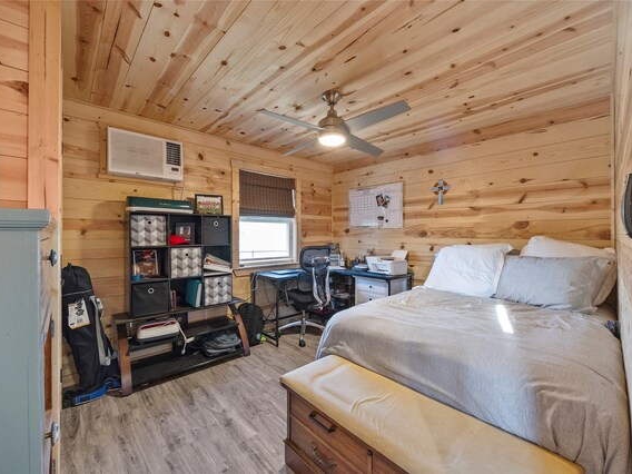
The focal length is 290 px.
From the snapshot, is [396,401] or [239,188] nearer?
[396,401]

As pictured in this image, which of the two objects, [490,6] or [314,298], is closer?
[490,6]

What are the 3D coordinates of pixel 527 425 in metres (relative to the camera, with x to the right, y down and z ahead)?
(0.79, 0.71, 1.10)

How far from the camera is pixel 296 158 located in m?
4.10

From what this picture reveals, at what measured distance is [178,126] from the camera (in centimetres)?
300

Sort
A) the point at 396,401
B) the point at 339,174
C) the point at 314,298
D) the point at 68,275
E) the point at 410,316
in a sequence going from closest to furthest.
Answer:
1. the point at 396,401
2. the point at 410,316
3. the point at 68,275
4. the point at 314,298
5. the point at 339,174

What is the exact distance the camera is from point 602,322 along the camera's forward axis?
5.48 ft

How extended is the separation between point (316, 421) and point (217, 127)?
2809mm

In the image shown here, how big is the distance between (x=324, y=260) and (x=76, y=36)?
2.64 metres

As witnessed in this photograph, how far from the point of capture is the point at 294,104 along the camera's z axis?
248cm

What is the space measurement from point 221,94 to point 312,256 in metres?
1.87

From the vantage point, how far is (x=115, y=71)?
6.65 feet

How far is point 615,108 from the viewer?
5.98 ft

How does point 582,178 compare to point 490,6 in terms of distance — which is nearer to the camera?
point 490,6

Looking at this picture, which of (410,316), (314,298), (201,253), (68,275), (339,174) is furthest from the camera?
(339,174)

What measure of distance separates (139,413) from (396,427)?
185 centimetres

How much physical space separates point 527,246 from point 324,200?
8.82 ft

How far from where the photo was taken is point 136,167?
2.68m

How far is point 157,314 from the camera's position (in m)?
2.54

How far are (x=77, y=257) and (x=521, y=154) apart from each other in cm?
414

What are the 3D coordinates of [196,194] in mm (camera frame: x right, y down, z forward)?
(-1278, -458, 3109)

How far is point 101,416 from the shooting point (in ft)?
6.61

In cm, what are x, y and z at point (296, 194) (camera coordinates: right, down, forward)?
(-27, -60, 410)
